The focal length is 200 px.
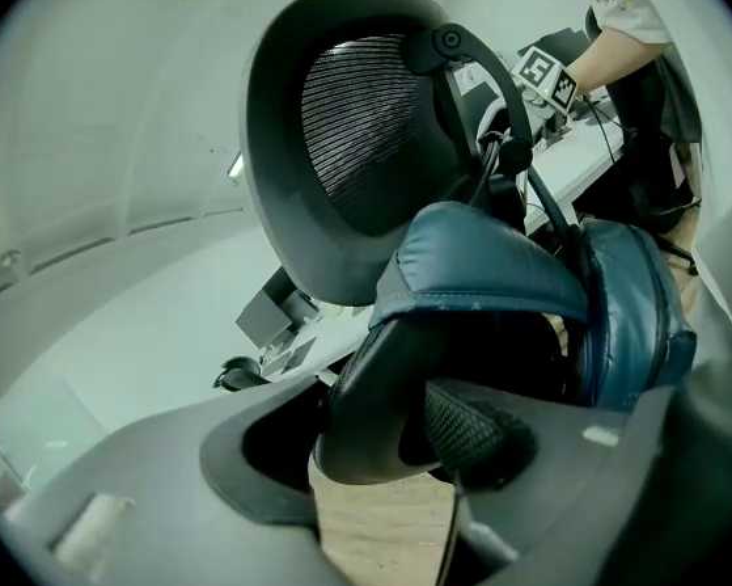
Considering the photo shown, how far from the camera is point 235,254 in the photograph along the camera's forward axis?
2754mm

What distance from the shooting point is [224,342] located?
1980 millimetres

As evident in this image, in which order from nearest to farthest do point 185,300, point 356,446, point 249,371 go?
1. point 356,446
2. point 249,371
3. point 185,300

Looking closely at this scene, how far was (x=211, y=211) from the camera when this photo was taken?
9.195 feet

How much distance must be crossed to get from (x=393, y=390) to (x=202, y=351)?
8.128ft

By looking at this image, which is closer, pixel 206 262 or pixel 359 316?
pixel 359 316

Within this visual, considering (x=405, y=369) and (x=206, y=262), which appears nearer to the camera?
(x=405, y=369)

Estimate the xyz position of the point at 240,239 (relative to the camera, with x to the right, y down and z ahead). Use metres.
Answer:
(-2.169, -0.914, 3.012)

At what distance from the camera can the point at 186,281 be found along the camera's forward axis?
195.8cm

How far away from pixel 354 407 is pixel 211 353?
2470 mm

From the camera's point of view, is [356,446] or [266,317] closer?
[356,446]

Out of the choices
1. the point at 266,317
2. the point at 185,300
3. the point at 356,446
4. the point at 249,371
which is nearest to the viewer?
the point at 356,446

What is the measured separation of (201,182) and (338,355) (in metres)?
3.285

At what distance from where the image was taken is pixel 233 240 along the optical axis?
2.887 metres

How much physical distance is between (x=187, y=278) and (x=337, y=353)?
2.449 m

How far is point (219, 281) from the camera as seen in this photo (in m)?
2.327

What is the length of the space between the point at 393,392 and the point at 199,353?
2.468 metres

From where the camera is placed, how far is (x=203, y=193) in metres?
2.370

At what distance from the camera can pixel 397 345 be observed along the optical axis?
0.323 feet

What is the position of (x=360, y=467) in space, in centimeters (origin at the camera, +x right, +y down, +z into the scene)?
(-0.3, 10.6, 9.8)

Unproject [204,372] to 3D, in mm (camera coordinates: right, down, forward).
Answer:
(-1658, 836, 1642)

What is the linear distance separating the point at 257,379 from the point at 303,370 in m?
0.224

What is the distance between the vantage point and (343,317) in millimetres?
991
